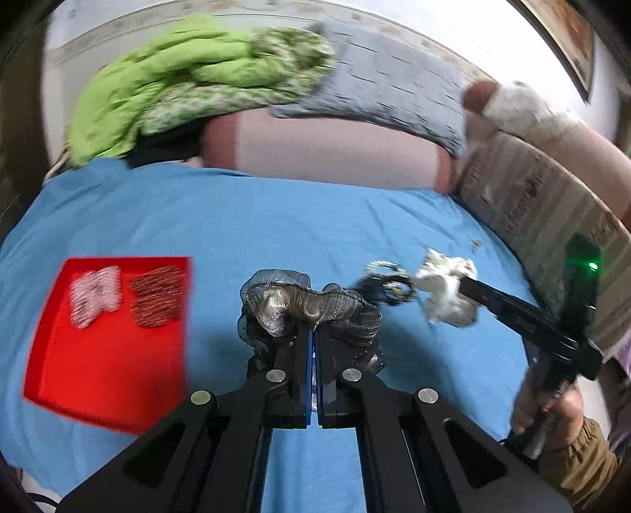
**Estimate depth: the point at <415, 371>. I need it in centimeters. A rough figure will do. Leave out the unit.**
28

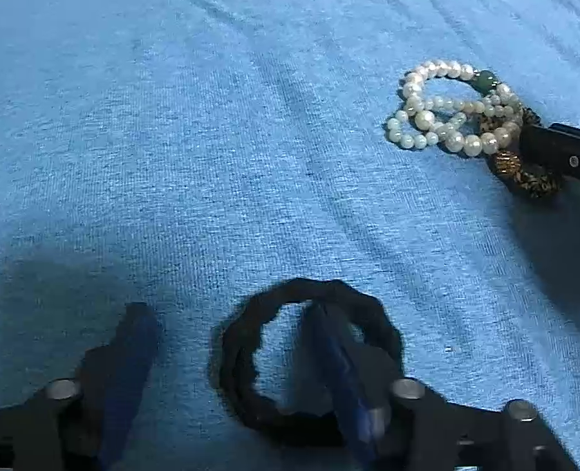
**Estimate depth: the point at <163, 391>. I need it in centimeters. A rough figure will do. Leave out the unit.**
11

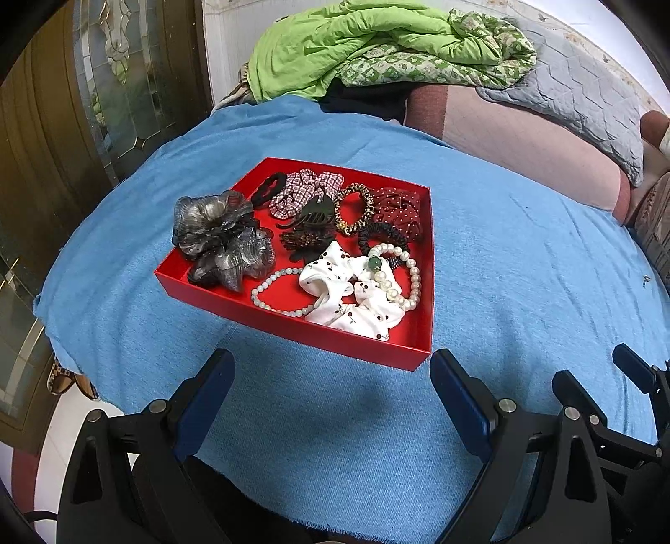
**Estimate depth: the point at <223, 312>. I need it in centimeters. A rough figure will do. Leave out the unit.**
20

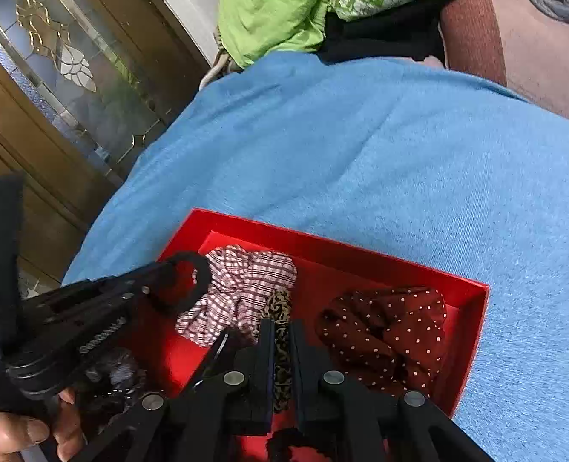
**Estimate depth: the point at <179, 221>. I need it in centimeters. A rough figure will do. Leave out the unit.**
29

